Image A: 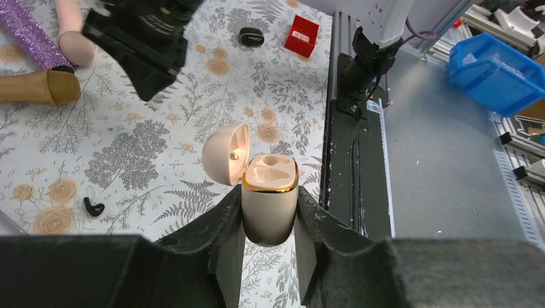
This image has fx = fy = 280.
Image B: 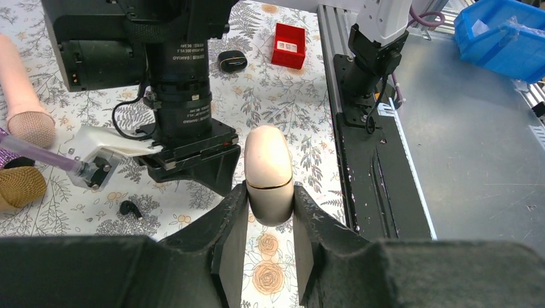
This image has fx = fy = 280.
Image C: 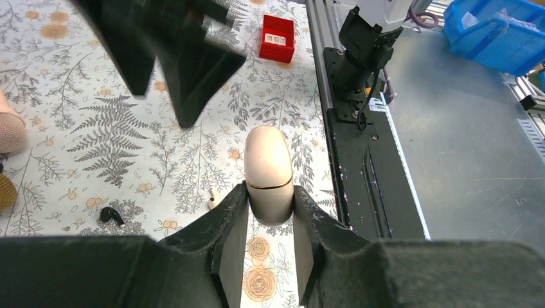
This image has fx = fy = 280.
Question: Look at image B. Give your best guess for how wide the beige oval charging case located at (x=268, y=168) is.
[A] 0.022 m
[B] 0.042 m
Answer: [A]

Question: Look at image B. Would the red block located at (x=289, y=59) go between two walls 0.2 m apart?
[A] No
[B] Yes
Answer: [B]

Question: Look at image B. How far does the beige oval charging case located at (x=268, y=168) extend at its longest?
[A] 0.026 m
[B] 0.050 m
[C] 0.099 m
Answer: [B]

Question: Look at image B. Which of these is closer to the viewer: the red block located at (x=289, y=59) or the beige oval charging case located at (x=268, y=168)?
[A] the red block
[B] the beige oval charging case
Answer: [B]

